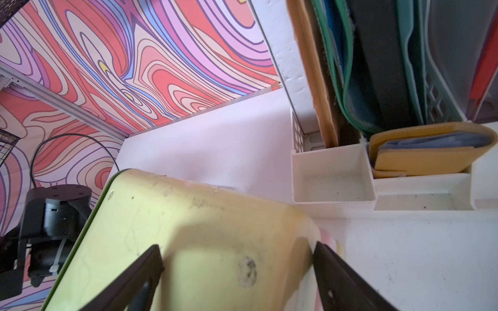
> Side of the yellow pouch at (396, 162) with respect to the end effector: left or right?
For the yellow pouch at (396, 162), it's right.
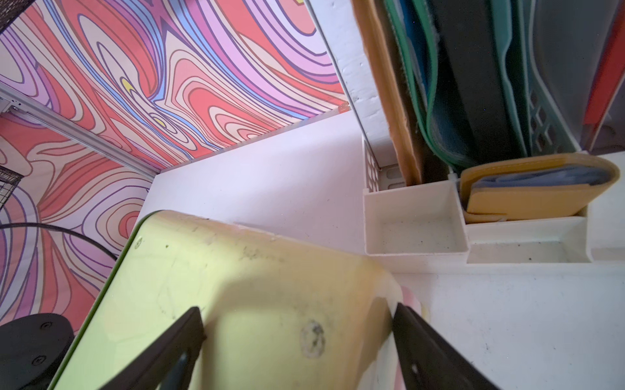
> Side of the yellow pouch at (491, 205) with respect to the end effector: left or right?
For the yellow pouch at (491, 205), it's right.
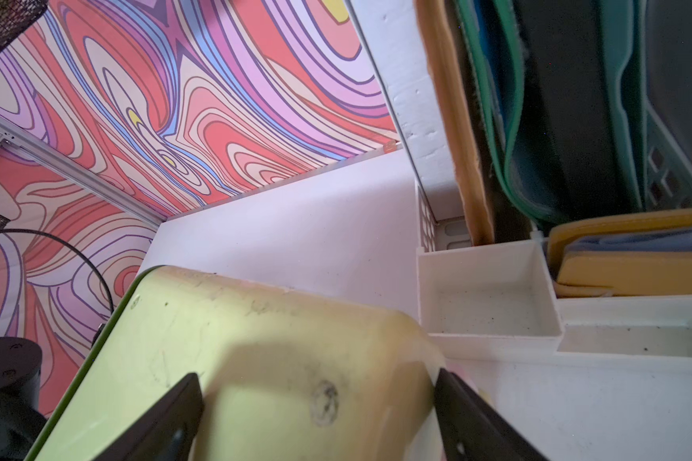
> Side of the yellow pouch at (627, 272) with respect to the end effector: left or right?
For the yellow pouch at (627, 272), it's right.
